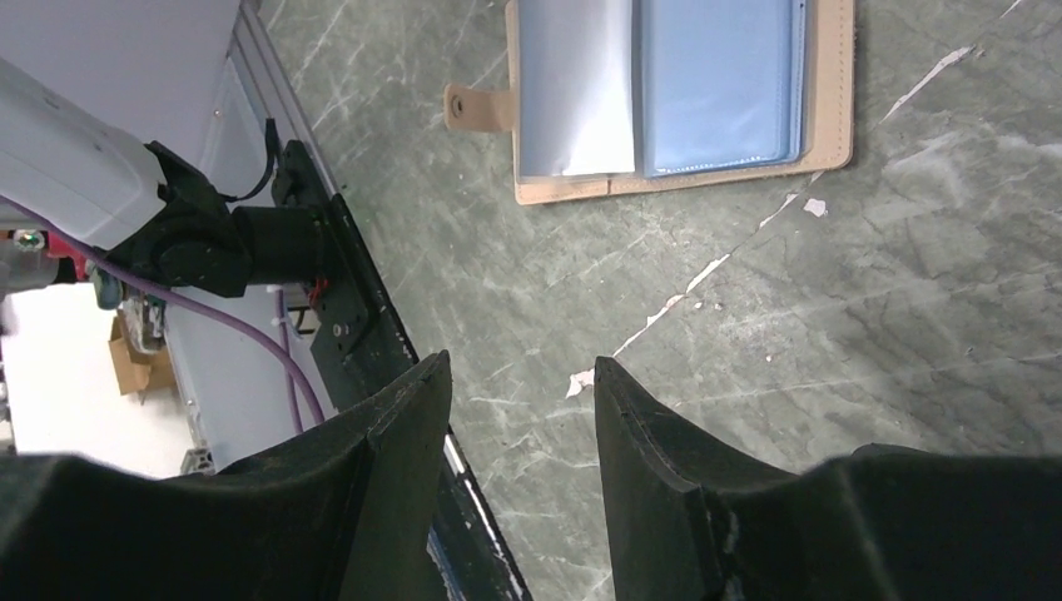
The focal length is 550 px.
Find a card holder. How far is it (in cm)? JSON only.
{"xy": [724, 50], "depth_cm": 20.8}
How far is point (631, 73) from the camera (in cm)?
23.8
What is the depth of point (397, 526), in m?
0.09
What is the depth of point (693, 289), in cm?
23.6
